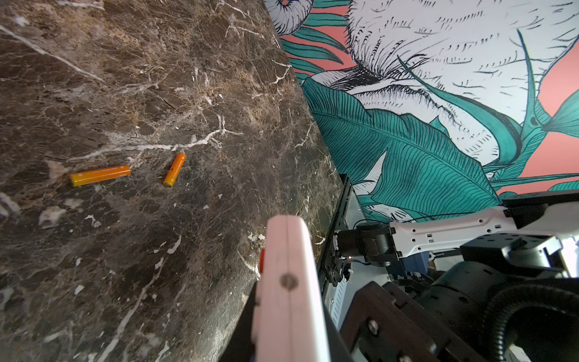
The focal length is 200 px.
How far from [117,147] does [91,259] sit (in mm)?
101

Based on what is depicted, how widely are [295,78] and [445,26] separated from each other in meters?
0.394

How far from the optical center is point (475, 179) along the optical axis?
624 mm

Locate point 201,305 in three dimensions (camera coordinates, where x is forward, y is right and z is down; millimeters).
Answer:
(237, -95, 143)

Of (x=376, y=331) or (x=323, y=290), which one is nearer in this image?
(x=376, y=331)

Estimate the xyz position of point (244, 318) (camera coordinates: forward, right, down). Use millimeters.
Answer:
(71, -14, 47)

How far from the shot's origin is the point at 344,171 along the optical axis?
79.0 centimetres

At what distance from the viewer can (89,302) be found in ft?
0.548

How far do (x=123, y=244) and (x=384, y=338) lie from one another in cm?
22.8

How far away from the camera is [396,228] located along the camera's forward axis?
0.438 m

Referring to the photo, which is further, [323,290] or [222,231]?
[323,290]

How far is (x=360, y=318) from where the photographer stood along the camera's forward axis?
133 millimetres

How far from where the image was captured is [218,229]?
28.1 centimetres

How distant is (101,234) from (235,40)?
15.84 inches

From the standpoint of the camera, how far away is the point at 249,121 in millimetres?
393

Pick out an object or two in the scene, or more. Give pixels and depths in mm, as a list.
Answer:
- batteries (99, 175): 186 mm

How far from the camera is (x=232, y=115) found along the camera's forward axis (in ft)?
1.175
